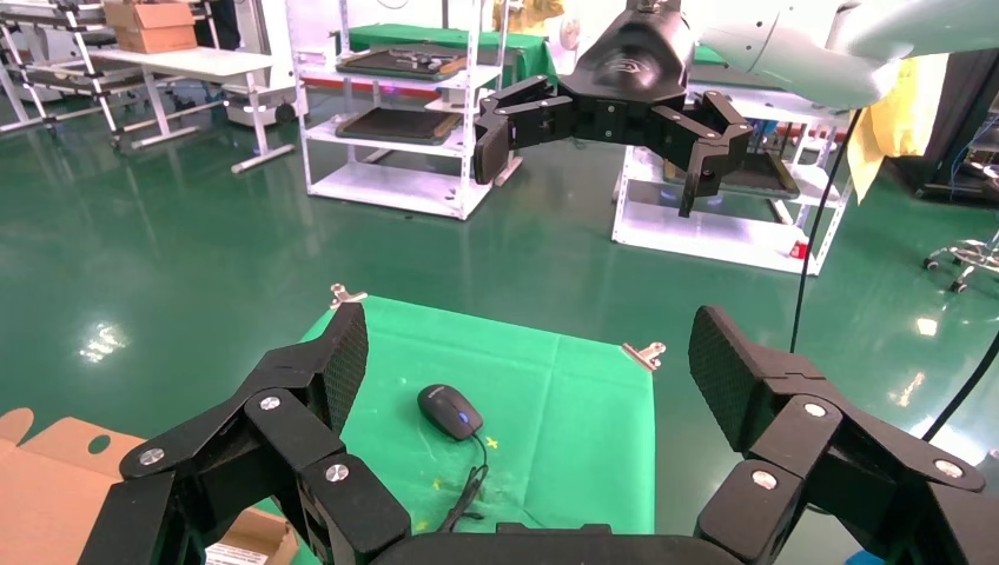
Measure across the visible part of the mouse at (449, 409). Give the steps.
Physical span ≈ 5.4 cm
Edges: (435, 424), (463, 396)
Apparent span = √((463 − 435)² + (424 − 396)²) = 40 px
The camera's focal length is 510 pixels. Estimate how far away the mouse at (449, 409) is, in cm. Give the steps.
Depth = focal length × physical span / apparent span = 510 × 5.4 / 40 = 68.8 cm
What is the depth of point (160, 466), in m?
0.090
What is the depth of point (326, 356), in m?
0.126
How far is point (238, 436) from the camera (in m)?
0.105
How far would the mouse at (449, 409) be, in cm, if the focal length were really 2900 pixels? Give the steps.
Depth = focal length × physical span / apparent span = 2900 × 5.4 / 40 = 391.5 cm
